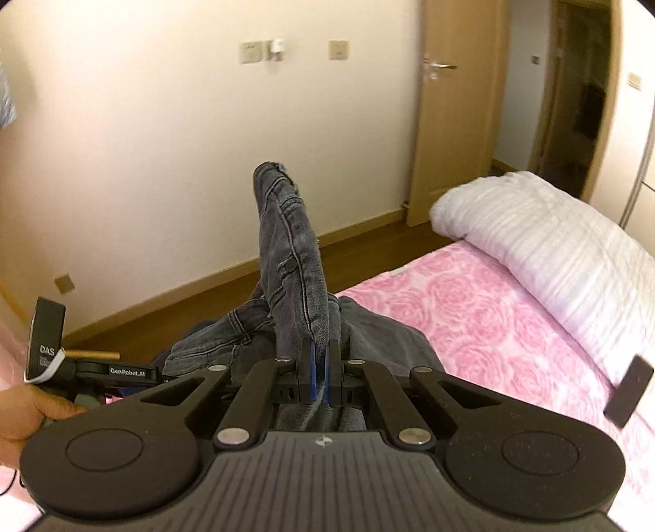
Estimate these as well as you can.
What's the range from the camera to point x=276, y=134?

about 1089 millimetres

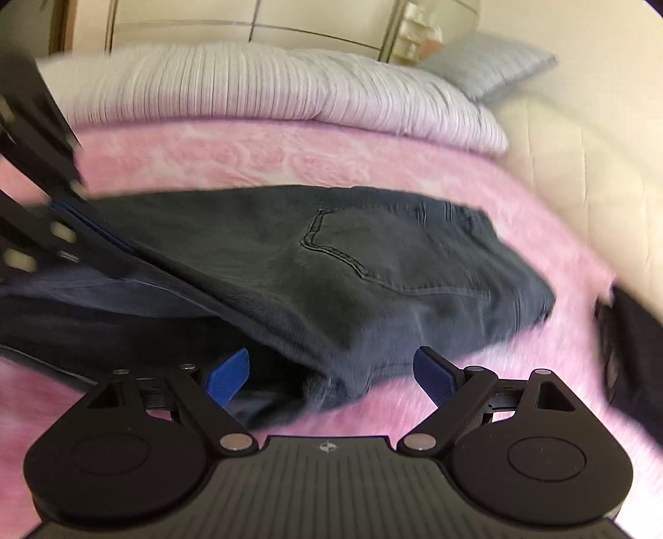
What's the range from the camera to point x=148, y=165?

about 394 millimetres

